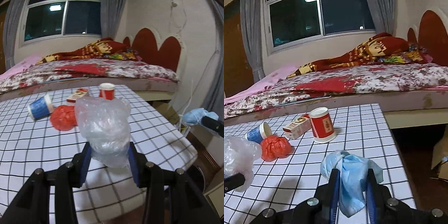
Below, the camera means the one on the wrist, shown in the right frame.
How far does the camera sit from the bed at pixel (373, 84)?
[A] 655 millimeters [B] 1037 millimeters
A
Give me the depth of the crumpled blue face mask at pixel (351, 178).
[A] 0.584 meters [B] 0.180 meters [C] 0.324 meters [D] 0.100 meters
D
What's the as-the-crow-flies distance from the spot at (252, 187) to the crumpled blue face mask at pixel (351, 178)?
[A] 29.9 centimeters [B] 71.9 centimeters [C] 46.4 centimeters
A
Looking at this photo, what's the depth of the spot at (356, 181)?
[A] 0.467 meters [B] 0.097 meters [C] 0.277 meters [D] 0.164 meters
B
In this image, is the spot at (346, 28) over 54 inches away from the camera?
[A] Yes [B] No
A
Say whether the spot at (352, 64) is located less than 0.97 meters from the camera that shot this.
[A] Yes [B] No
B
